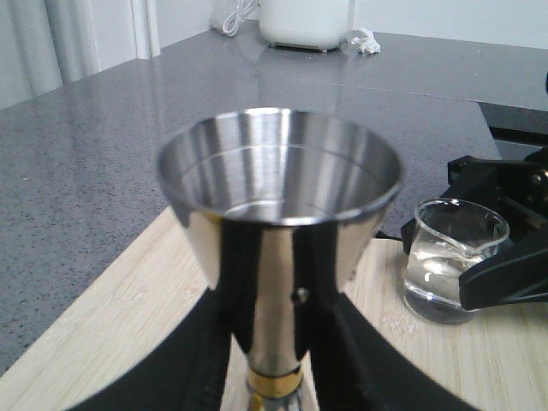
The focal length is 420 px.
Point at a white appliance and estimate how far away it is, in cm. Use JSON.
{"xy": [317, 25], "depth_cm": 93.0}
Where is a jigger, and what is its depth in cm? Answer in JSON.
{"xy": [280, 193], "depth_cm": 11.0}
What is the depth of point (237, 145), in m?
0.102
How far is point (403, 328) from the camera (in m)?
0.250
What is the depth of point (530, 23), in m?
1.143
